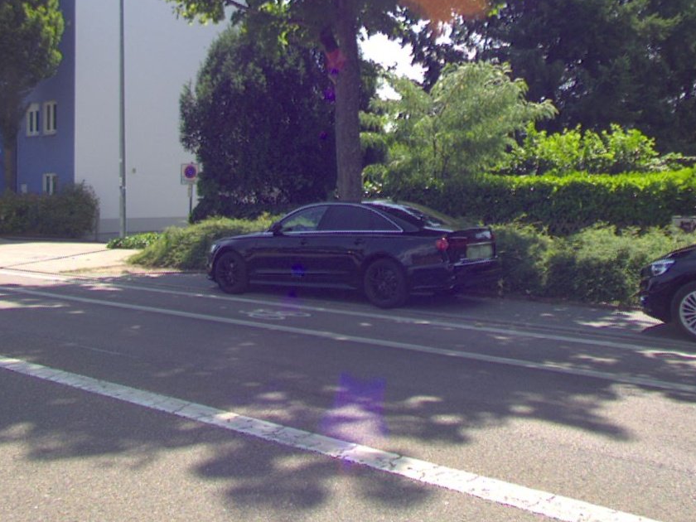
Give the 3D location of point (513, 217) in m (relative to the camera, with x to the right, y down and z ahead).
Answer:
(3.41, -0.89, 17.33)

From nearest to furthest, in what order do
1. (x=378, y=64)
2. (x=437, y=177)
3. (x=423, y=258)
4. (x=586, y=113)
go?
(x=423, y=258)
(x=378, y=64)
(x=437, y=177)
(x=586, y=113)

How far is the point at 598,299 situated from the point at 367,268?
3.24 metres

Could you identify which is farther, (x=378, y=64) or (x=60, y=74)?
(x=60, y=74)

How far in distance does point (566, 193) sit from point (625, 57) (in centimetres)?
1554

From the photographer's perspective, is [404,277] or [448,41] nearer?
[404,277]

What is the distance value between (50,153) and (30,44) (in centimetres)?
534

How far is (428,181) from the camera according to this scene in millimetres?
19325

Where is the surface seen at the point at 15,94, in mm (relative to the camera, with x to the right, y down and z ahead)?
(-11387, -5499, 27305)

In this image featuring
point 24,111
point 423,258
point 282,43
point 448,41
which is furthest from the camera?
point 448,41

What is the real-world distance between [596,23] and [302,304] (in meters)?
21.9

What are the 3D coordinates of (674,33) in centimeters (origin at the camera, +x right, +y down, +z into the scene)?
(1398, -951, 3545)

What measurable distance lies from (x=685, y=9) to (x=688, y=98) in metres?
4.86

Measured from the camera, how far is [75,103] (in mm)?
29707

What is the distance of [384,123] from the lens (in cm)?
1992

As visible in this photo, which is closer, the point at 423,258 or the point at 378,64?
the point at 423,258

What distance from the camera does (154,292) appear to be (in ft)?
44.3

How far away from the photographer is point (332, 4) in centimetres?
1527

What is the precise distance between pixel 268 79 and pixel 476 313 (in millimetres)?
11708

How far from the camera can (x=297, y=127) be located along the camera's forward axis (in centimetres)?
2102

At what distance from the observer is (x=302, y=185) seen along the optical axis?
20.8 m

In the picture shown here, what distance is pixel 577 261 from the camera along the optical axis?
40.4 ft

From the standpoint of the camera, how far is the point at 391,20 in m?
16.7
